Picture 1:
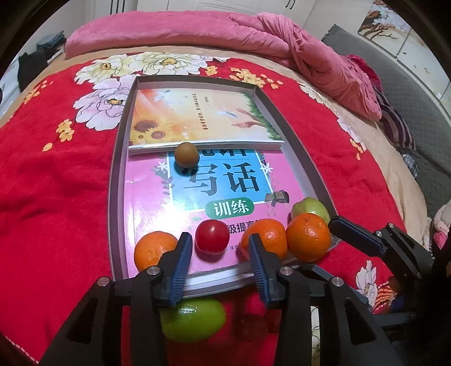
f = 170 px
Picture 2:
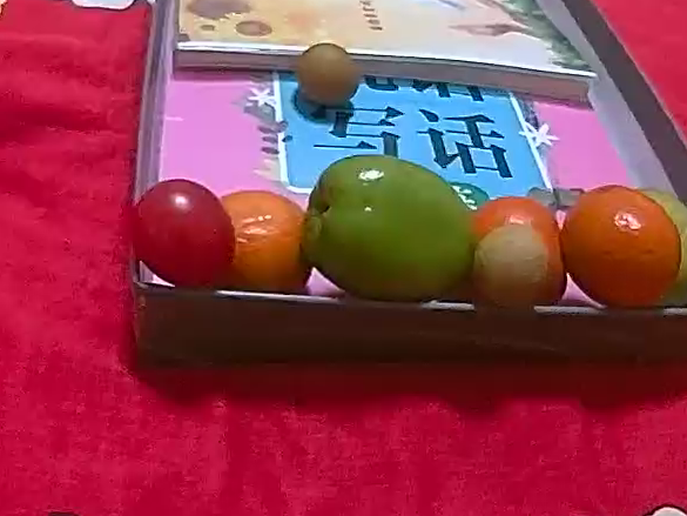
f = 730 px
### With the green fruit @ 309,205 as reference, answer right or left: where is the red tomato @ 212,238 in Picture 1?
left

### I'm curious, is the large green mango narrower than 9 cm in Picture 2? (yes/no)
yes

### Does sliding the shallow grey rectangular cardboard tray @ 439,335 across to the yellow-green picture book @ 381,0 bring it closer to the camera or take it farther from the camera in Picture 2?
farther

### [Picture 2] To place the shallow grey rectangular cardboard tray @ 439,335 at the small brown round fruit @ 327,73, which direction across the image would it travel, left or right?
left

